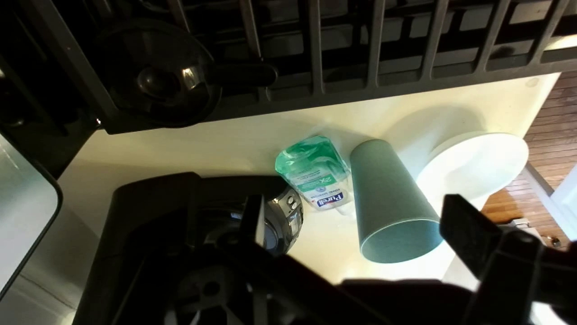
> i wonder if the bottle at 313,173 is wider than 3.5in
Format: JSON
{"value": false}
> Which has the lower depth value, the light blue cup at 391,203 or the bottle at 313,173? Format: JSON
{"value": "light blue cup"}
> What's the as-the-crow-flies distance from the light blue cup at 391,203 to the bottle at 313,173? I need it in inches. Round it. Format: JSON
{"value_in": 4}
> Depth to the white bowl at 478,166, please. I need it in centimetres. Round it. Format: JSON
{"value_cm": 44}
